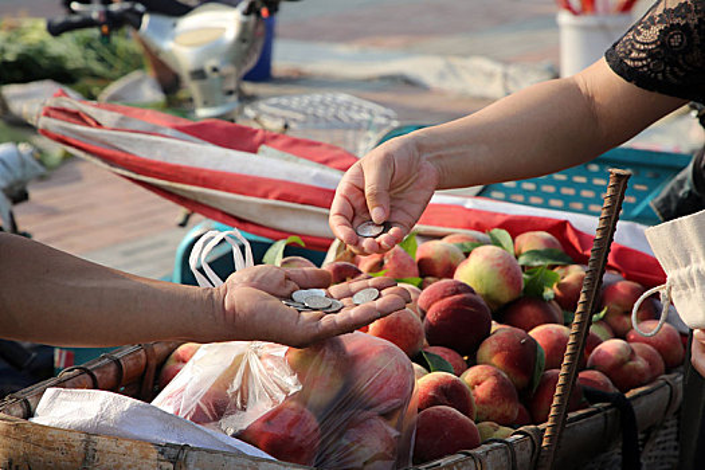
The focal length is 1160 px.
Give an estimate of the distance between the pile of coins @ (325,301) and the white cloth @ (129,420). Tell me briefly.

~0.224 m

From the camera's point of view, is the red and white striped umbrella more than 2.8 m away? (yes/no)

no

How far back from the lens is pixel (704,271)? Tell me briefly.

About 1.071 m.

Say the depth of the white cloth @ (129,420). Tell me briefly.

Approximately 1.121 m.

